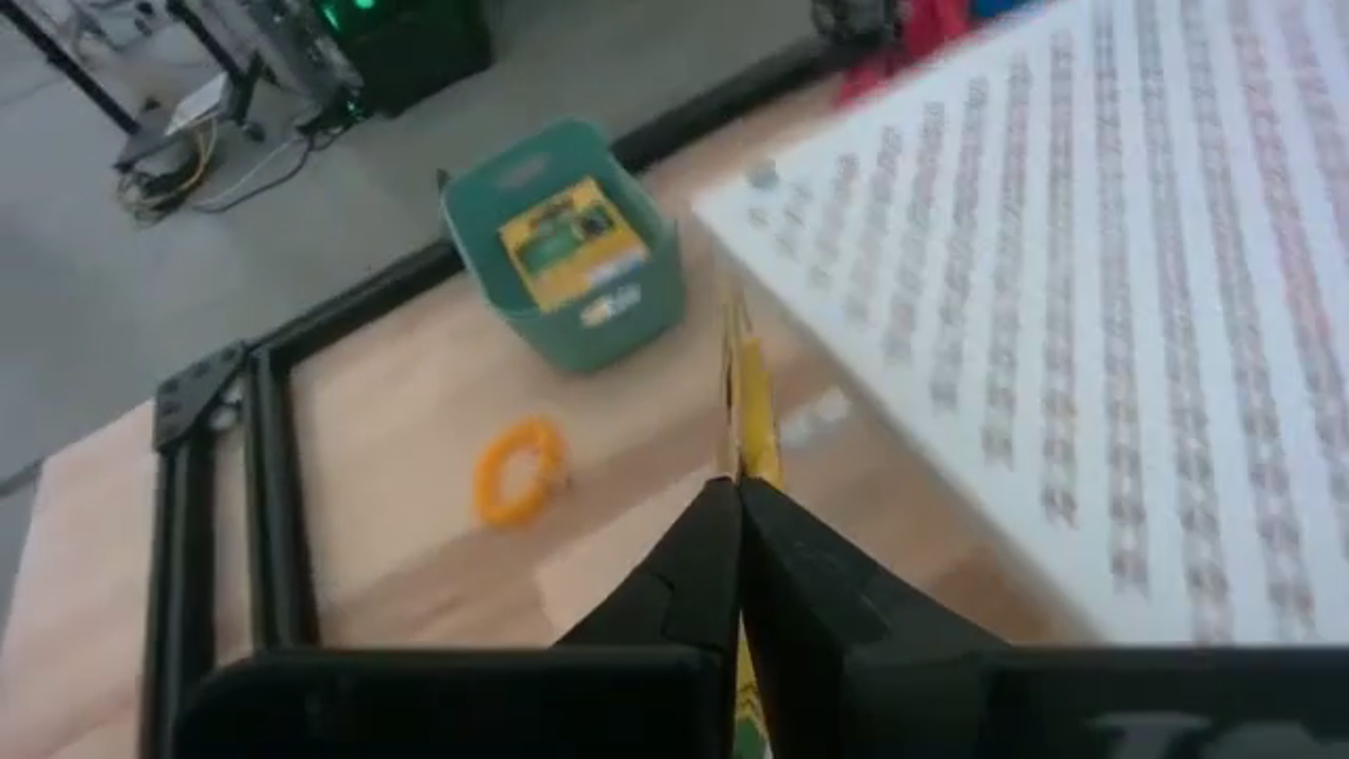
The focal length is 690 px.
Hey, how wide's the teal bin at 635,306?
A: 9.1 inches B: 6.2 inches C: 13.5 inches D: 4.2 inches
D: 4.2 inches
